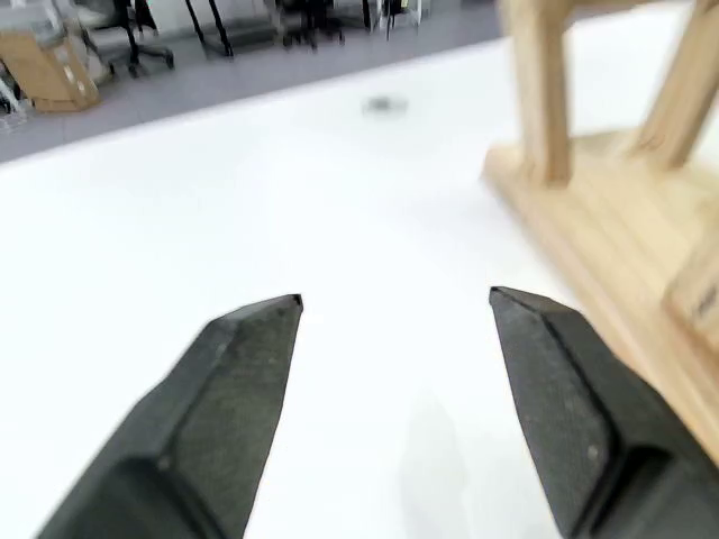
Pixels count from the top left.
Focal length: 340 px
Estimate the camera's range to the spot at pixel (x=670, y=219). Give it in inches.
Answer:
9.3 in
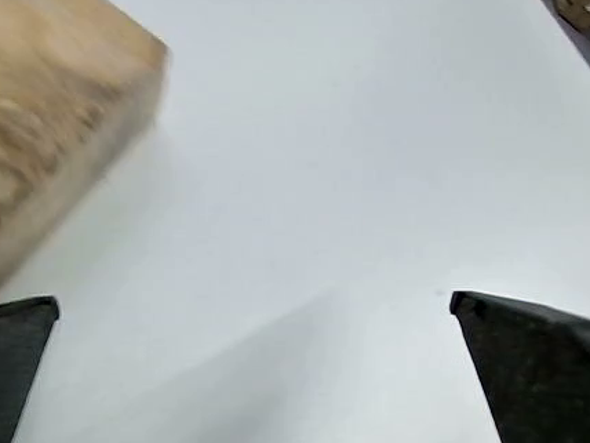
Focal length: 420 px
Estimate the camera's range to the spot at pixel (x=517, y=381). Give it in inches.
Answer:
2.9 in
